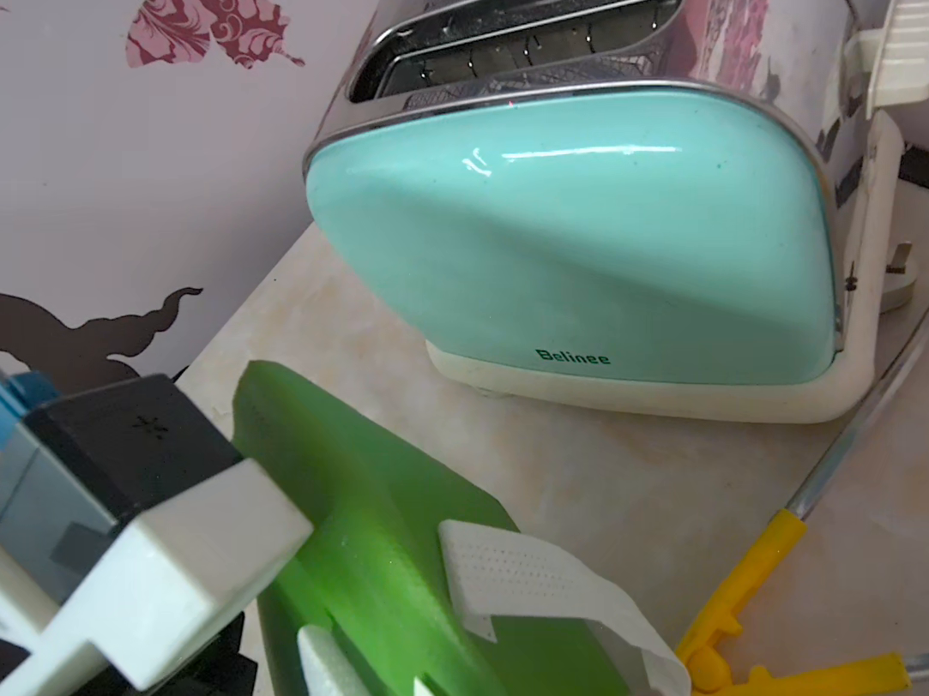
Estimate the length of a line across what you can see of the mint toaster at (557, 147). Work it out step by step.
True size: about 28.4 cm
Edge pixels: (327, 111), (890, 199)
Size in pixels = sqrt((890 - 327)^2 + (199 - 111)^2) = 570 px
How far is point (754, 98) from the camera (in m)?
0.18
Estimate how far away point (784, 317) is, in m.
0.24
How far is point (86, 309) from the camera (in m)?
0.55
